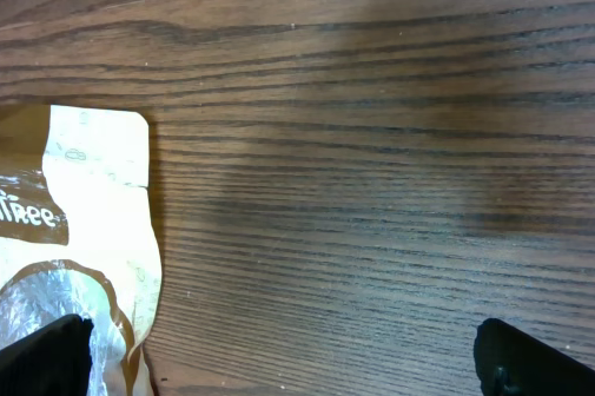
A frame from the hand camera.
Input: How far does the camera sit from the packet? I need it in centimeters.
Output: 17.7
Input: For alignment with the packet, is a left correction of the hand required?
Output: Yes.
